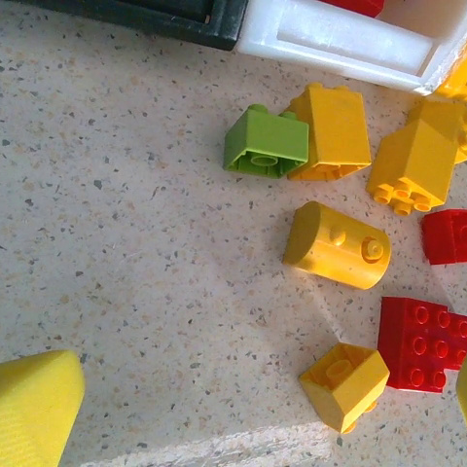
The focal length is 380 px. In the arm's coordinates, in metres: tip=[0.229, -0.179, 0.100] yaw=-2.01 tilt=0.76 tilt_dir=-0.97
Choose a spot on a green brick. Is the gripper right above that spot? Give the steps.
Green brick: pixel (267, 145)
Spot straight below the gripper: (185, 337)
Error right in the image ≈ 0.026 m
Error up in the image ≈ 0.084 m
Image right, in the arm's axes = (cos(yaw), sin(yaw)) = (cos(-2.01), sin(-2.01)) = (-0.425, -0.905)
Image up, in the arm's axes = (-sin(yaw), cos(yaw)) = (0.905, -0.425)
Move = error right × image right + error up × image up = 0.026 × (-0.425, -0.905) + 0.084 × (0.905, -0.425) = (0.065, -0.059) m
Target = tip + move = (0.229, -0.179) + (0.065, -0.059) = (0.294, -0.238) m
Distance to move = √(0.065² + (-0.059)²) = 0.088 m
Lined up (within 0.02 m)? 0.088 ≥ 0.02, so no
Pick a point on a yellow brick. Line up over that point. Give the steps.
Yellow brick: pixel (334, 112)
Spot straight below the gripper: (185, 337)
Error right in the image ≈ 0.060 m
Error up in the image ≈ 0.107 m
Image right, in the arm's axes = (cos(yaw), sin(yaw)) = (cos(-2.01), sin(-2.01)) = (-0.425, -0.905)
Image up, in the arm's axes = (-sin(yaw), cos(yaw)) = (0.905, -0.425)
Move = error right × image right + error up × image up = 0.060 × (-0.425, -0.905) + 0.107 × (0.905, -0.425) = (0.071, -0.100) m
Target = tip + move = (0.229, -0.179) + (0.071, -0.100) = (0.300, -0.279) m
Distance to move = √(0.071² + (-0.100)²) = 0.123 m
Lined up before moving (within 0.02 m)? 0.123 ≥ 0.02, so no
